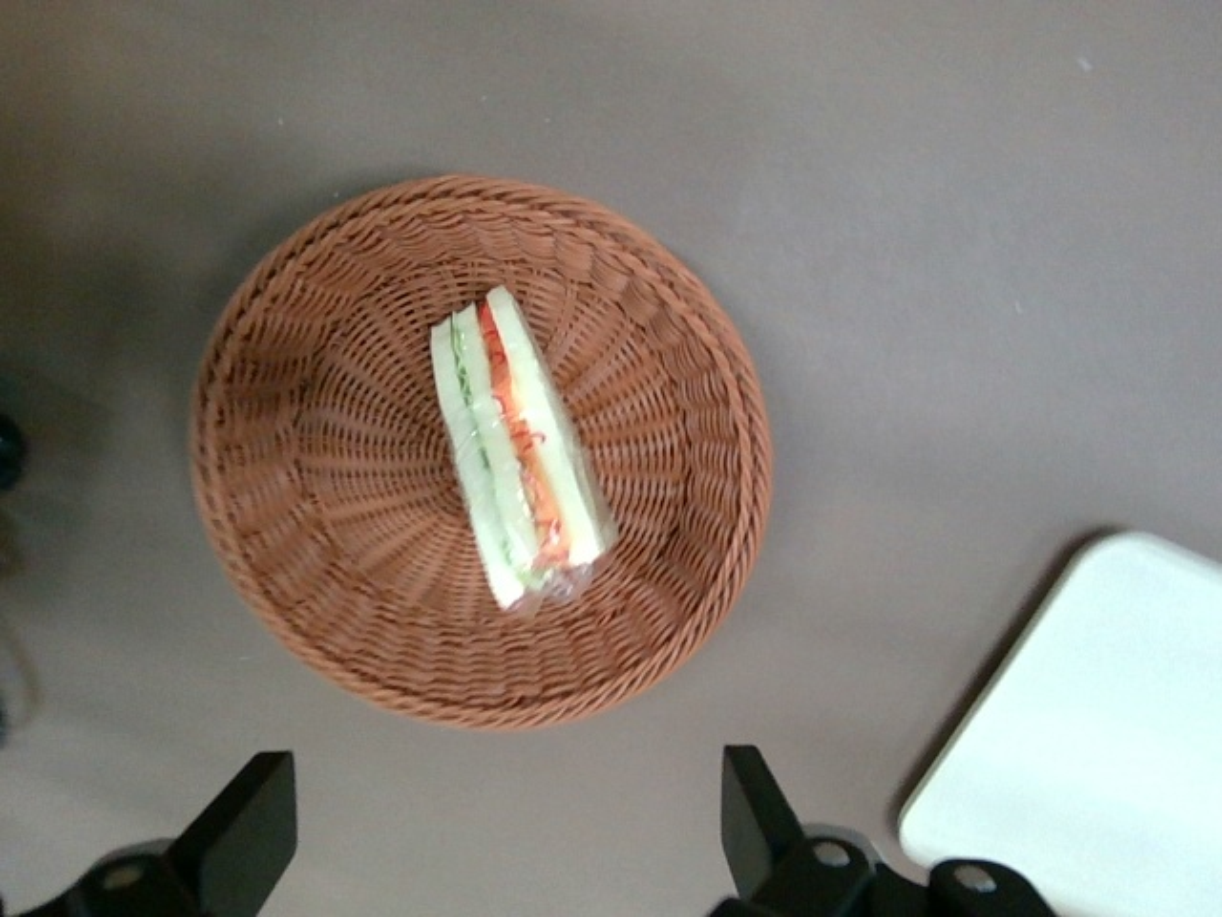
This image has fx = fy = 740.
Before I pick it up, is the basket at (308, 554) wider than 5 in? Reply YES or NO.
YES
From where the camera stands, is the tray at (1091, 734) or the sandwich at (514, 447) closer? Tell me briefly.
The sandwich is nearer.
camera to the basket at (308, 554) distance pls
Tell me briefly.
About 16.5 in.
